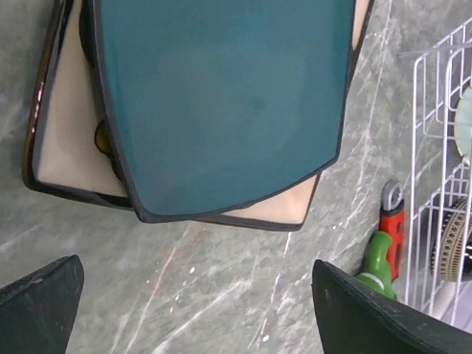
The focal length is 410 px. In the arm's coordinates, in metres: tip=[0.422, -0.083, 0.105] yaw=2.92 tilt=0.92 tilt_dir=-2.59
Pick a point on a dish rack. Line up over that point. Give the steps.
Dish rack: at (448, 63)
Going straight down, the gripper lands at: (81, 214)
Error right in the image ≈ 0.370 m
Error up in the image ≈ 0.090 m
Image right, in the arm's axes = (cos(yaw), sin(yaw)) = (cos(2.92), sin(2.92)) = (-0.976, 0.220)
Image up, in the arm's axes = (-sin(yaw), cos(yaw)) = (-0.220, -0.976)
Move = error right × image right + error up × image up = 0.370 × (-0.976, 0.220) + 0.090 × (-0.220, -0.976) = (-0.381, -0.006) m
Goal = tip + move = (0.422, -0.083) + (-0.381, -0.006) = (0.041, -0.089) m
Distance to move = √((-0.381)² + (-0.006)²) = 0.381 m
Lined up before the move (within 0.02 m)? 0.381 ≥ 0.02, so no
